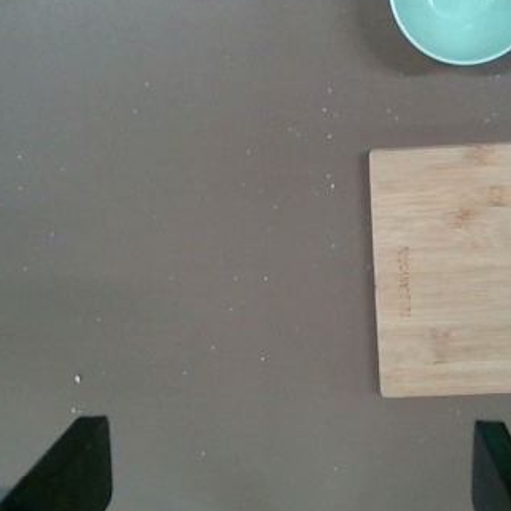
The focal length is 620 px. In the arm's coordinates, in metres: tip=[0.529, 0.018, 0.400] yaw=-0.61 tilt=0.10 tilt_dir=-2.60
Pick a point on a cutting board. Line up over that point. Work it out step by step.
Cutting board: pixel (502, 241)
Where the gripper would land: (340, 183)
Error right in the picture: about 0.143 m
Error up in the picture: about -0.050 m
Picture right, in the arm's axes = (cos(yaw), sin(yaw)) = (cos(-0.61), sin(-0.61)) = (0.820, -0.573)
Picture up, in the arm's axes = (-sin(yaw), cos(yaw)) = (0.573, 0.820)
Move = error right * picture right + error up * picture up = 0.143 * (0.820, -0.573) + (-0.050) * (0.573, 0.820) = (0.089, -0.123) m
Goal = tip + move = (0.529, 0.018) + (0.089, -0.123) = (0.618, -0.105) m
Distance to move = sqrt(0.089^2 + (-0.123)^2) = 0.152 m
Already lined up (within 0.02 m)? 0.152 >= 0.02, so no
